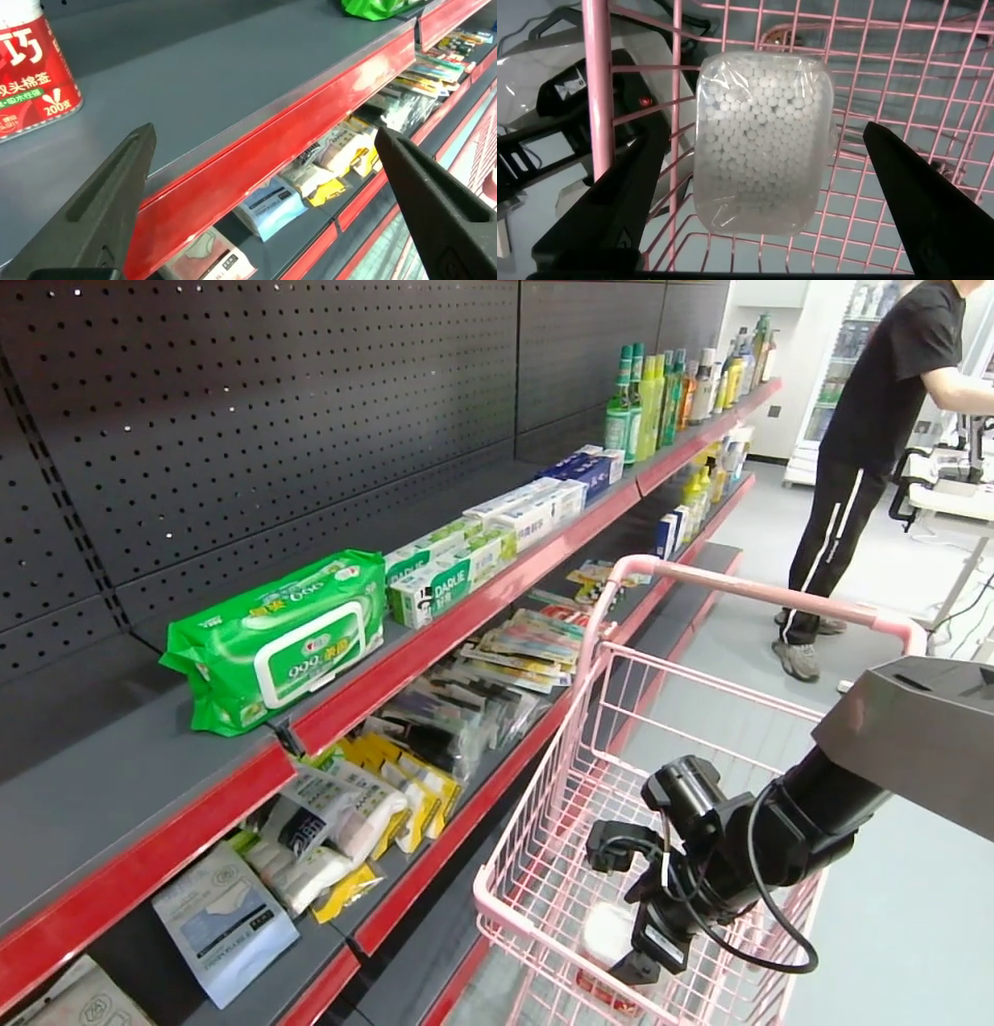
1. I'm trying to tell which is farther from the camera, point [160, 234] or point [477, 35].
point [477, 35]
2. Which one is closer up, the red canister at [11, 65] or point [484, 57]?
red canister at [11, 65]
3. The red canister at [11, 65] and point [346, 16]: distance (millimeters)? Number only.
328
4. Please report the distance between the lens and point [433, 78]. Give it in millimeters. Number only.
943
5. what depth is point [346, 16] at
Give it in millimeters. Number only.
343
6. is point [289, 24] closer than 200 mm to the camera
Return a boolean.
false
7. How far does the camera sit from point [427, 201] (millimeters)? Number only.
91
